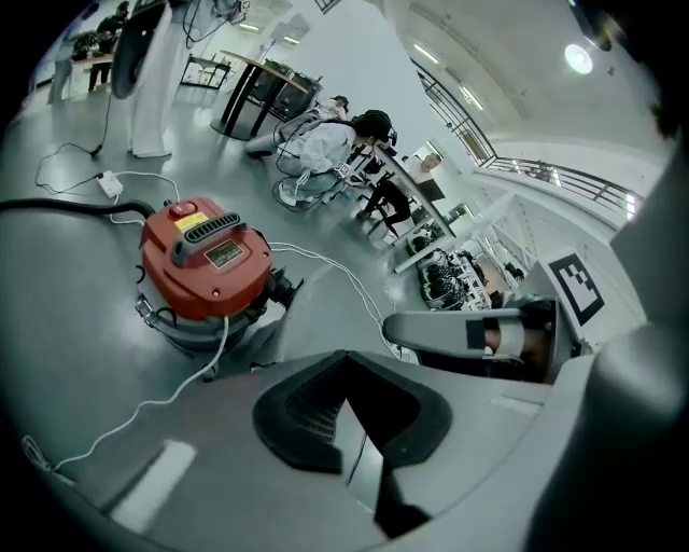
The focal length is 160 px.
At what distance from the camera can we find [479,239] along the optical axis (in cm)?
259.3

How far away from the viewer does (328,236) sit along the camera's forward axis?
4.268 ft

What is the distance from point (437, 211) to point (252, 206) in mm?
1495

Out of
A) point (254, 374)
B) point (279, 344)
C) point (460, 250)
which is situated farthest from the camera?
point (460, 250)

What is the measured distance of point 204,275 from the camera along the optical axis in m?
0.20

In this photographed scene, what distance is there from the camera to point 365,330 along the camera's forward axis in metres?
1.00

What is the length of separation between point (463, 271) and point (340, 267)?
239.5cm

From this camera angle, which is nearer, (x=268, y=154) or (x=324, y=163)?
(x=324, y=163)

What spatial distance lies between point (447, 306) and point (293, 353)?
2.01 m

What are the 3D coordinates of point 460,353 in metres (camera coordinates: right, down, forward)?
(0.077, 0.052, 0.088)

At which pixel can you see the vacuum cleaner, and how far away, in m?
(205, 259), 0.212 m

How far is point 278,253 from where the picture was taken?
869 mm

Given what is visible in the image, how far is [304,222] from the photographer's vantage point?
46.45 inches

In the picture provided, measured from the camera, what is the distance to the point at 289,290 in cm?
33.8

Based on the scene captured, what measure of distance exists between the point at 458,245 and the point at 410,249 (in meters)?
1.17

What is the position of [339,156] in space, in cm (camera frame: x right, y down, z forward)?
(-2.9, -75.6, 90.9)

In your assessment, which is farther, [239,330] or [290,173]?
[290,173]

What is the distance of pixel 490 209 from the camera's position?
2418 millimetres
